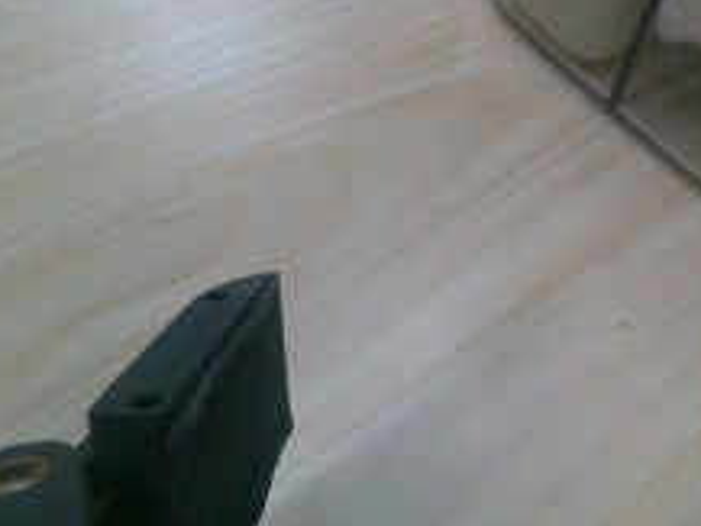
Of the two, point (311, 392) and point (518, 79), which is closest to the camera?
Point (311, 392)

Point (247, 259) vs point (344, 121), which is nearer the lens?
Point (247, 259)

what depth is point (214, 188) at
About 0.178 meters

Depth estimate for point (321, 485), please.
About 0.139 meters

how far away is point (460, 498) from the camera in this shot
About 0.137 meters

